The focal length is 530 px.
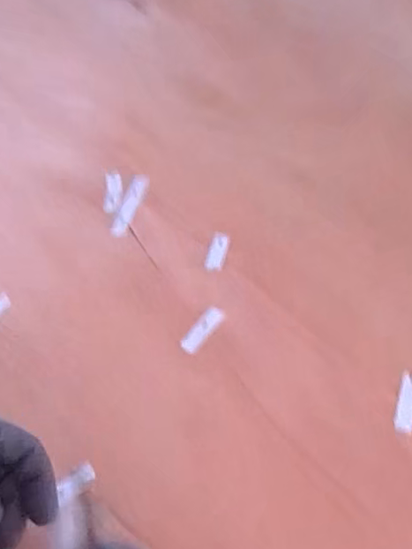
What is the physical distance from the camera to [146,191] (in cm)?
52.7

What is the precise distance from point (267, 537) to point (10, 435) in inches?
7.57

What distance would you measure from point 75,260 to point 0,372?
0.380 ft

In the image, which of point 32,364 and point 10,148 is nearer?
point 32,364

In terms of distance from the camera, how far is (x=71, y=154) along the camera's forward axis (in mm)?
571

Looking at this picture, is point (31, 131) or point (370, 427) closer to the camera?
point (370, 427)

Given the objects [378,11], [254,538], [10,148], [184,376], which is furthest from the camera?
[378,11]

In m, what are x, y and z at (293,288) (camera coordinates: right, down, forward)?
(0.076, 0.012, 0.451)

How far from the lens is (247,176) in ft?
1.724

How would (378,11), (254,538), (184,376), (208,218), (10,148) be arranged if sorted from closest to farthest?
1. (254,538)
2. (184,376)
3. (208,218)
4. (10,148)
5. (378,11)

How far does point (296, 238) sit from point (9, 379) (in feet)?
0.891

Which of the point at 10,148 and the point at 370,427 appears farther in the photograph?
the point at 10,148

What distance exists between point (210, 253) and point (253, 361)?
0.111 meters

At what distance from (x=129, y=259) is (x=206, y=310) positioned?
9.1 cm

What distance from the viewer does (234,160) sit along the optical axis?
54.1 centimetres

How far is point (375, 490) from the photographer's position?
36.5 centimetres

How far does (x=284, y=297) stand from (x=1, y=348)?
24.0cm

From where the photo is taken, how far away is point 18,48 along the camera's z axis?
0.673 meters

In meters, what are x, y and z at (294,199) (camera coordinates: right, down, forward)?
(0.085, -0.070, 0.506)

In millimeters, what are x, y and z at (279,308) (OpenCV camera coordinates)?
(63, 29, 442)

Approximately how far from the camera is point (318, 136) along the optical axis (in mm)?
543

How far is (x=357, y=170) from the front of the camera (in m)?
0.504

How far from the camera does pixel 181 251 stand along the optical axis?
483 millimetres
